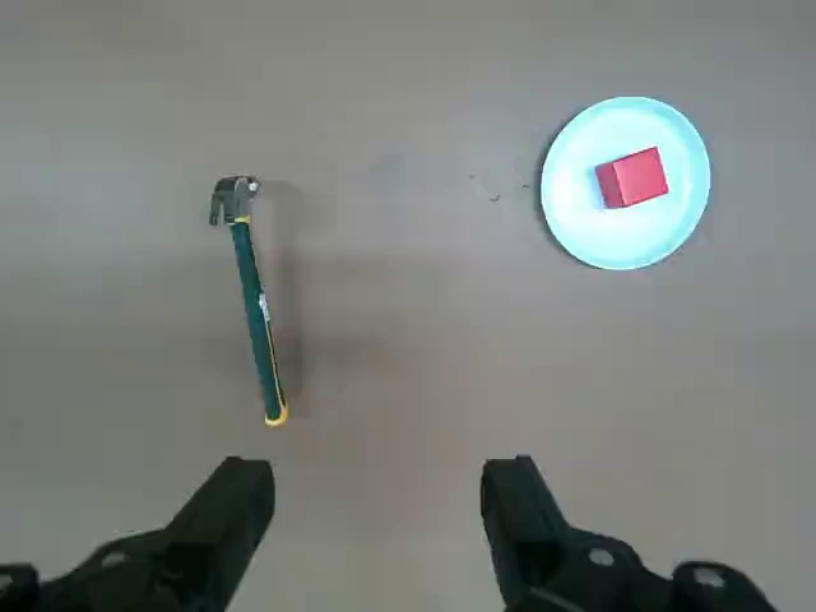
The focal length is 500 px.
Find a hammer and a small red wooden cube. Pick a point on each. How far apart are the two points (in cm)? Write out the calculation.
Hammer: at (233, 194), depth ≈ 49.8 cm
Small red wooden cube: at (633, 179), depth ≈ 50.4 cm
Gap in the image plane ≈ 40.8 cm
Depth gap = 50.4 - 49.8 = 0.6 cm
Total distance = sqrt(gap in the image plane^2 + depth gap^2) = sqrt(40.8^2 + 0.6^2) = 40.8 cm
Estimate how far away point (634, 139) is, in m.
0.542
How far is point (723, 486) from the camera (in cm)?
61.6
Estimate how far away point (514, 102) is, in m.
0.540
